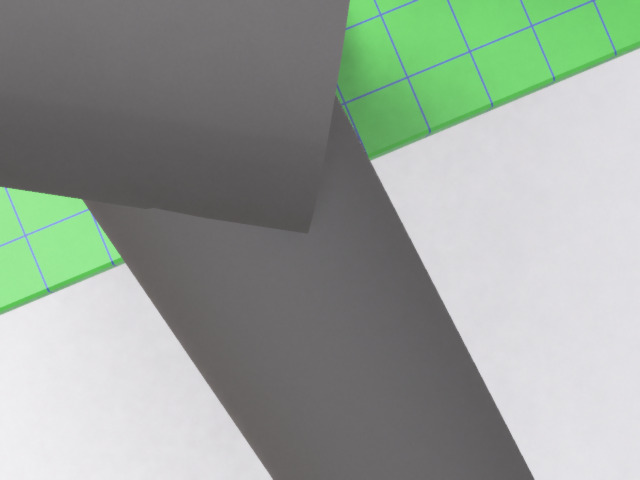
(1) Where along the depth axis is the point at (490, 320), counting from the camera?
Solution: 69.6 inches
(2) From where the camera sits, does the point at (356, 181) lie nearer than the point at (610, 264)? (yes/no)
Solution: yes
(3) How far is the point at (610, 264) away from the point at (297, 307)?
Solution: 53.2 inches
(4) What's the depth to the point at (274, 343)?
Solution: 18.6 inches
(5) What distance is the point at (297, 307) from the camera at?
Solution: 18.3 inches
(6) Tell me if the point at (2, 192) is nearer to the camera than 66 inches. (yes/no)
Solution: yes
